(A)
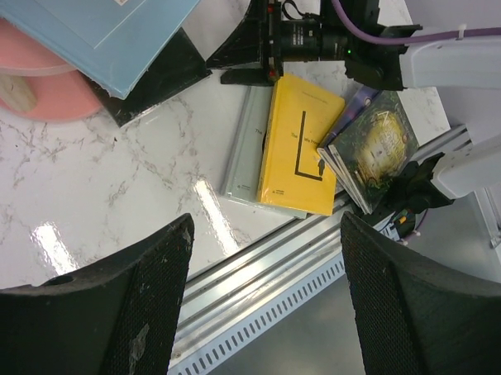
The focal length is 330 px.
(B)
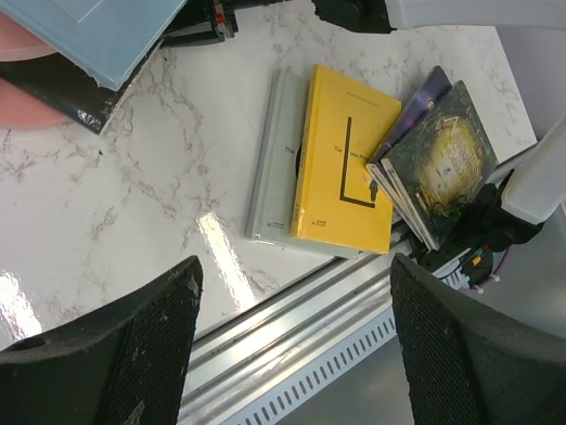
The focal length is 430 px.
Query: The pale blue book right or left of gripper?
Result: Left.
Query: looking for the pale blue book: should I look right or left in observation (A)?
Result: Left.
